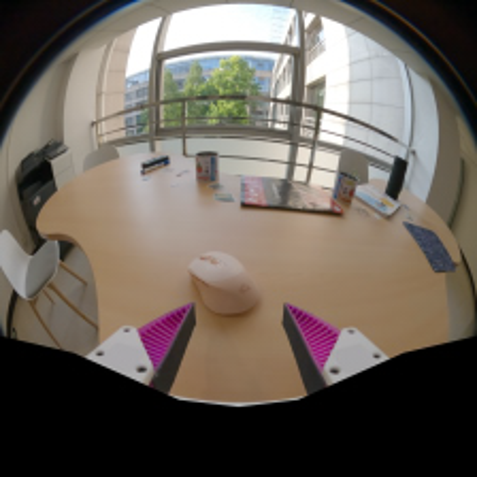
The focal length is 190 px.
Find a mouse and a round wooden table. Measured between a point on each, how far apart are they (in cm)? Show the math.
Mouse: at (222, 282), depth ≈ 22.1 cm
Round wooden table: at (128, 235), depth ≈ 33.6 cm
Difference across the image ≈ 21.5 cm
Depth difference = 33.6 - 22.1 = 11.5 cm
Total distance = √(difference across the image² + depth difference²) = √(21.5² + 11.5²) = 24.4 cm
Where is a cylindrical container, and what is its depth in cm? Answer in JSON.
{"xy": [207, 165], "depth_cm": 52.3}
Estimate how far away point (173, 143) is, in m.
1.736
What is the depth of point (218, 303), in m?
0.218
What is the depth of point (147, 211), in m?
0.408
